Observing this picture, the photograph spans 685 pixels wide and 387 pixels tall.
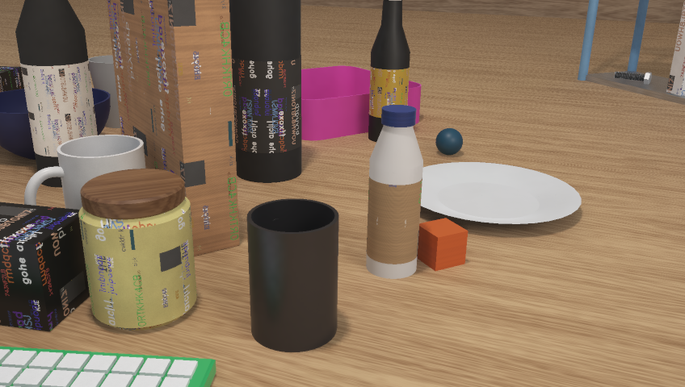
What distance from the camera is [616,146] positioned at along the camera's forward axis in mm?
1014

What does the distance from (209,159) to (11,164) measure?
429mm

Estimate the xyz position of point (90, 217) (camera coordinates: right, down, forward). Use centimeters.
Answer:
(-18.7, 1.8, 47.7)

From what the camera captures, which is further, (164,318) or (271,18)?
(271,18)

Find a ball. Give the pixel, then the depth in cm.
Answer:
[449, 141], 93.0 cm

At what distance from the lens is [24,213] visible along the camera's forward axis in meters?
0.529

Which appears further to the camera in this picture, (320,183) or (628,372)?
(320,183)

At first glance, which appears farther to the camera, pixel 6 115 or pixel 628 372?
pixel 6 115

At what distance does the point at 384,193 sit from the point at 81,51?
1.437ft

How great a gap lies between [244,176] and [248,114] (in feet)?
0.274

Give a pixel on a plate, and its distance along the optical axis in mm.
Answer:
(496, 193), 793 mm

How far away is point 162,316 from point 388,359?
0.178m

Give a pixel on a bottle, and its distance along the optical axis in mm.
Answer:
(394, 196), 562 mm

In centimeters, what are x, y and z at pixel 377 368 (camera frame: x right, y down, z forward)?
(2.5, 12.6, 46.4)

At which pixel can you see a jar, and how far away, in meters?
[138, 247], 0.474 meters

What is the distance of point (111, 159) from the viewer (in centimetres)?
59.6

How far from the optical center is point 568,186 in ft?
2.573

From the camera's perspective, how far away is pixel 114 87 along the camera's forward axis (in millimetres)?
1031

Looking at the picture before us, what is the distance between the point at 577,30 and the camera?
2.554m

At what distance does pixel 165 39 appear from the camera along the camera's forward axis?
569mm

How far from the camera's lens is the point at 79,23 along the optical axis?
76.8cm
